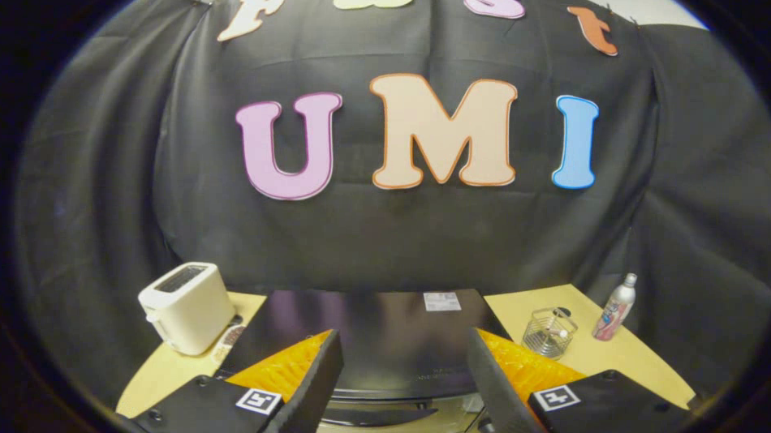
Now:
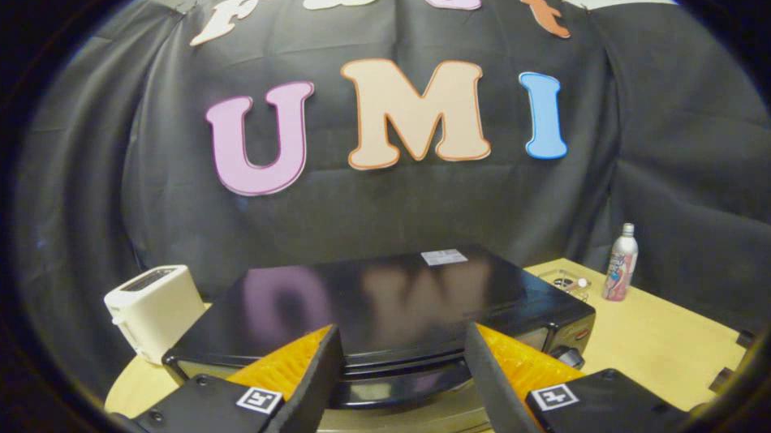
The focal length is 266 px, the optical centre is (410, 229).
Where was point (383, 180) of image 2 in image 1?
[406, 198]
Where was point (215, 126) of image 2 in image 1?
[245, 129]
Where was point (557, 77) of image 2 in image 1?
[596, 101]
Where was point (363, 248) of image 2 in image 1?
[380, 259]
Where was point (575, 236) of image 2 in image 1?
[587, 264]
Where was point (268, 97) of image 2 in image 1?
[296, 106]
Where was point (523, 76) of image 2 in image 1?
[560, 99]
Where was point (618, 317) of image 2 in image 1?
[602, 355]
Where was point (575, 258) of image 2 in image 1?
[582, 285]
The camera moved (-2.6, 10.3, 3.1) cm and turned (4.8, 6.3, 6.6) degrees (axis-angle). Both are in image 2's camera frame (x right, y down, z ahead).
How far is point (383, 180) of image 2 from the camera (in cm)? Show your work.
Match in image 1: (406, 198)
Lens distortion: too large to triangulate
Depth by eye ≈ 58.3 cm
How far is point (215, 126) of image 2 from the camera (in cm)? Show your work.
Match in image 1: (245, 129)
Lens distortion: too large to triangulate
Depth by eye ≈ 48.4 cm
